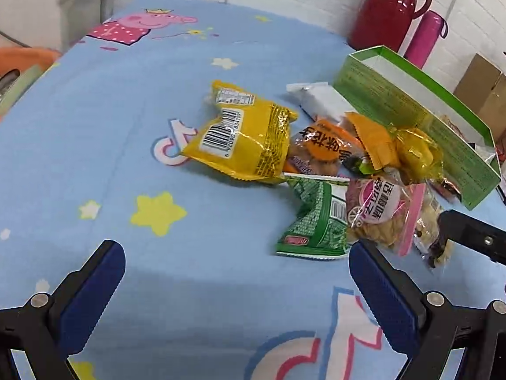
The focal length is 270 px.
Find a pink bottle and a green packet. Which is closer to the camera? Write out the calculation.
Pink bottle: pixel (426, 39), depth: about 52.1 cm
Green packet: pixel (316, 214), depth: about 18.4 cm
Depths: 18.4 < 52.1
Closer: green packet
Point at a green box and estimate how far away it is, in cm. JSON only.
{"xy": [412, 105], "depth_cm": 29.1}
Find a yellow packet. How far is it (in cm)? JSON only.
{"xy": [241, 135], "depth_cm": 20.7}
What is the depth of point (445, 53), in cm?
65.8
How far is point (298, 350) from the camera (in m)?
0.140
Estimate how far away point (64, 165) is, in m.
0.195
